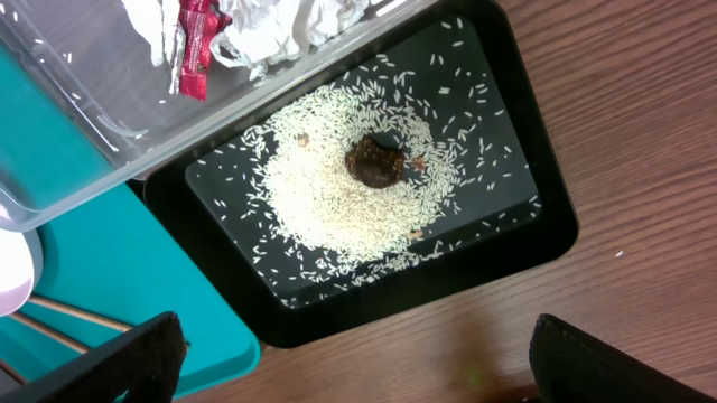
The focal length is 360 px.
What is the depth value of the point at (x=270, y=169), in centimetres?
28.8 centimetres
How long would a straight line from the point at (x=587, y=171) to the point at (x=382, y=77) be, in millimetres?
166 millimetres
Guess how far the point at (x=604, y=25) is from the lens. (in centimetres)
22.5 centimetres
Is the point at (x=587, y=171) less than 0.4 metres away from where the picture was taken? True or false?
true
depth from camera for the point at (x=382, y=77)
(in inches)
9.8 inches
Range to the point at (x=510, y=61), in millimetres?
213 millimetres
